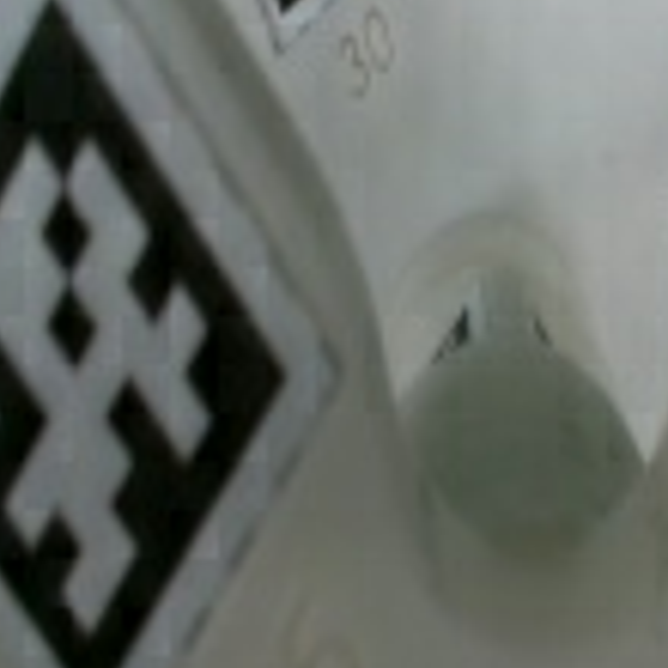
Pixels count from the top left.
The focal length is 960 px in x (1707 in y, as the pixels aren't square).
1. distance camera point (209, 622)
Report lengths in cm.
6.7 cm
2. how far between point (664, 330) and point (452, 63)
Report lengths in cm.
4.6 cm
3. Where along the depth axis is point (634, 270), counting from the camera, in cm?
16.2 cm
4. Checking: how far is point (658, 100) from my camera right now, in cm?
15.8 cm
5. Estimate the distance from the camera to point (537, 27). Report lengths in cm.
15.9 cm
